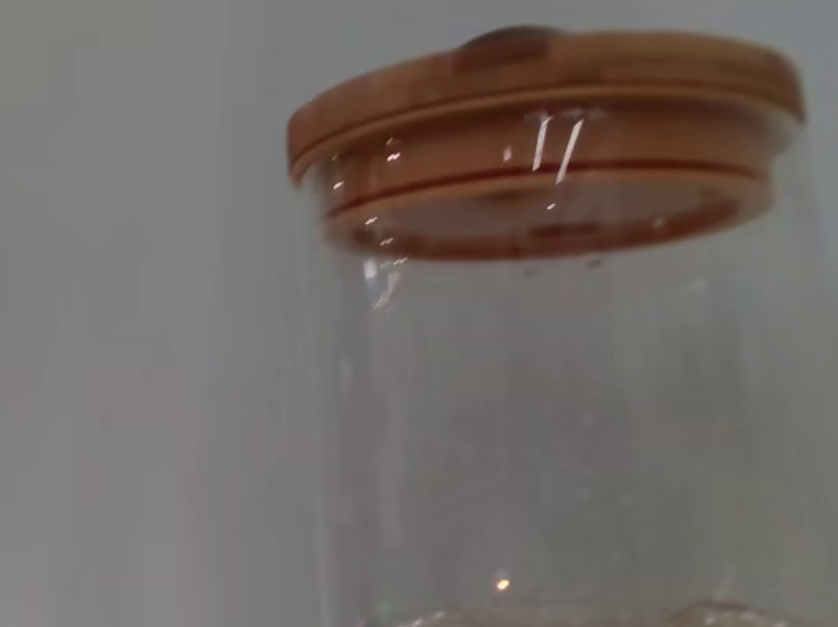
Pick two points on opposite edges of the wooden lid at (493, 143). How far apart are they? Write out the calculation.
Real size ≈ 13.7 cm
Endpoints: (287, 143), (785, 143)
Size in the image = 785 − 287 = 498 px
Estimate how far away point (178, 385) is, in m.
0.577
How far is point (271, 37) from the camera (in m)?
0.528
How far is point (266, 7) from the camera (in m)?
0.525
